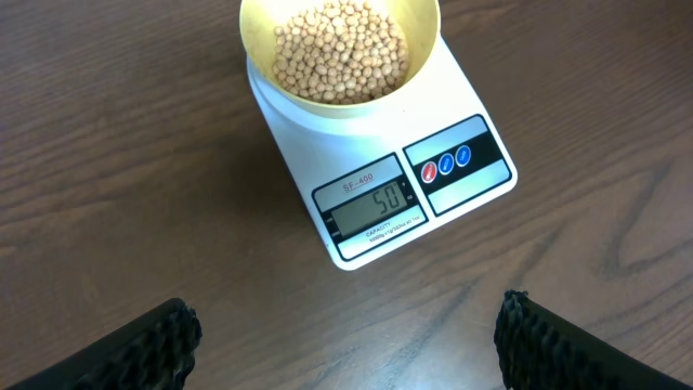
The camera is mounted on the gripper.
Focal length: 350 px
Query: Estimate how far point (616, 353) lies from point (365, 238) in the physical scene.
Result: 18.4 cm
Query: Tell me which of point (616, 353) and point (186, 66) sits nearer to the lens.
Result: point (616, 353)
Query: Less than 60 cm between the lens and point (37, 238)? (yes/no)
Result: yes
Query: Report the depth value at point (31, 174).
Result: 26.3 cm
